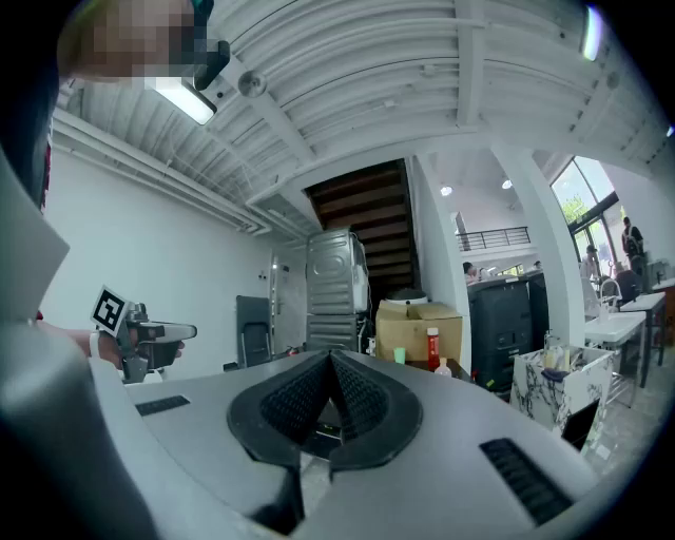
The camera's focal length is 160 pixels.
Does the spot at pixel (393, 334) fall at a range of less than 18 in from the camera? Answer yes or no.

No.

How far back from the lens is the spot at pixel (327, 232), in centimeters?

159.0 cm.

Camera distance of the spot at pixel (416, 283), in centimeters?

271.8 cm.

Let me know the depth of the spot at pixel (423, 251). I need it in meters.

2.143 m.

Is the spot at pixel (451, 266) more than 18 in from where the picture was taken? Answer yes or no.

Yes.

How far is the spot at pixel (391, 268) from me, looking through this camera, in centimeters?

275.9 cm.

